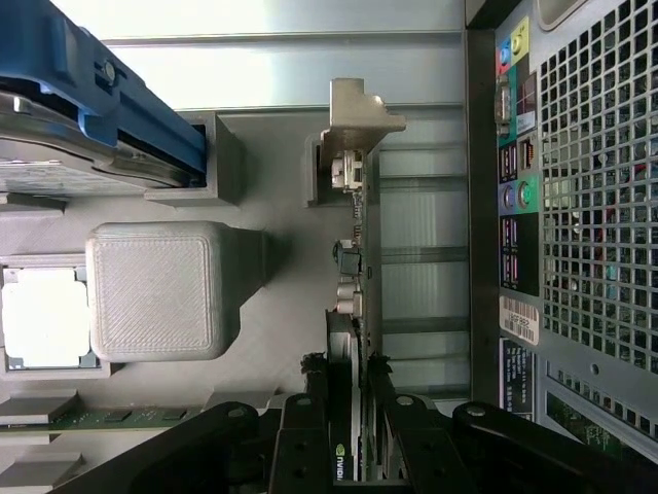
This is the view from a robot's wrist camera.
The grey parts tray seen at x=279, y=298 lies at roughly 0.222 m from the camera.
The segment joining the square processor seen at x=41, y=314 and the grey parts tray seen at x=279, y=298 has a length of 0.120 m.
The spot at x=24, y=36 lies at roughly 0.067 m from the camera.
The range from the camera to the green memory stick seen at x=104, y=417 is 0.207 m.
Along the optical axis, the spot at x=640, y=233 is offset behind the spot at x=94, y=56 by 0.031 m.
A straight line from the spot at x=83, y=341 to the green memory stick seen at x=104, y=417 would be 0.041 m long.
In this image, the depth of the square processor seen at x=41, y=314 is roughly 0.203 m.
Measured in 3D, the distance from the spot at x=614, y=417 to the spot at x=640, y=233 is 0.067 m.
